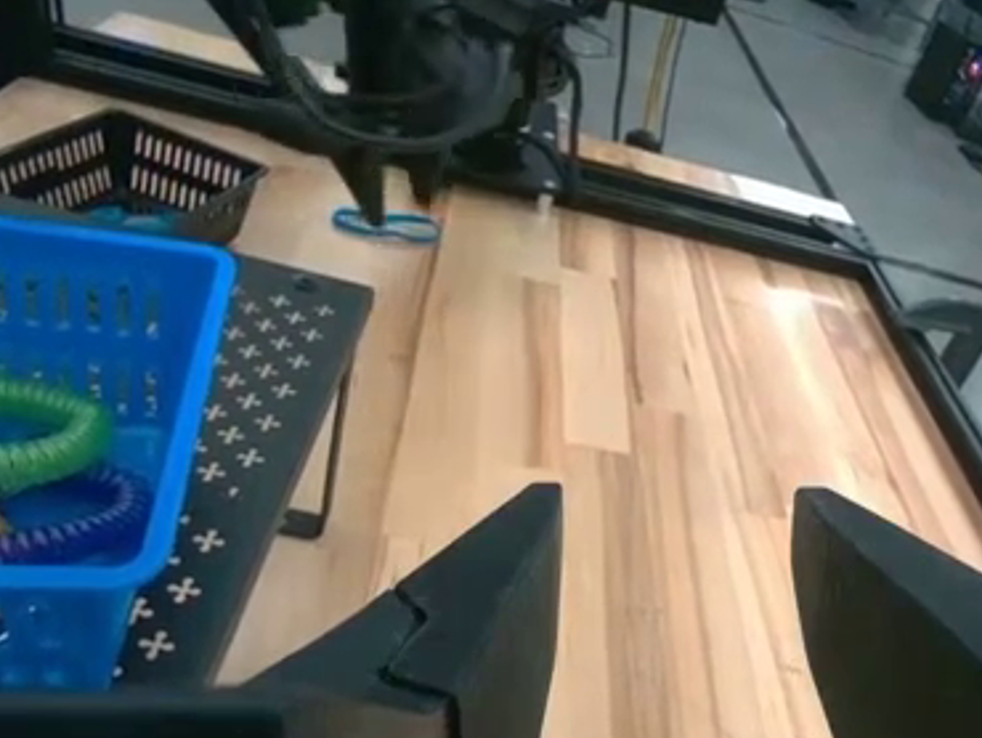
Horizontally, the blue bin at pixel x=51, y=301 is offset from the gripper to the left.
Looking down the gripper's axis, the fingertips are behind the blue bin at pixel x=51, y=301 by 11.8 cm.
